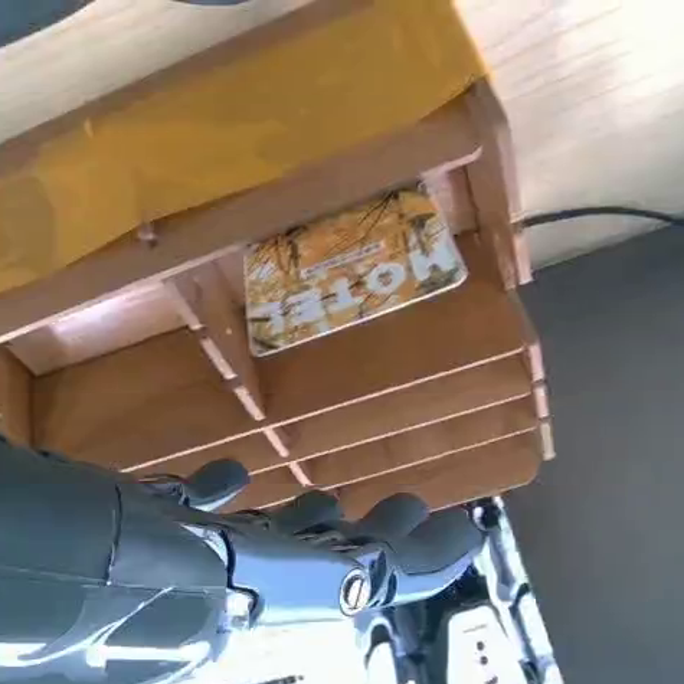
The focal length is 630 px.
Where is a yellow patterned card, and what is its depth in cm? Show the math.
Pixel: (356, 267)
Edges: (245, 305), (450, 228)
Apparent span = √((450 - 245)² + (305 - 228)²) = 219 px
Physical span ≈ 5.6 cm
Depth = focal length × physical span / apparent span = 630 × 5.6 / 219 = 16.1 cm
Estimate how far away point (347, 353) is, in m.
0.239
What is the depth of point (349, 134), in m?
0.175
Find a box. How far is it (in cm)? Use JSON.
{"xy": [182, 216], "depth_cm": 18.4}
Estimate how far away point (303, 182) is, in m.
0.175
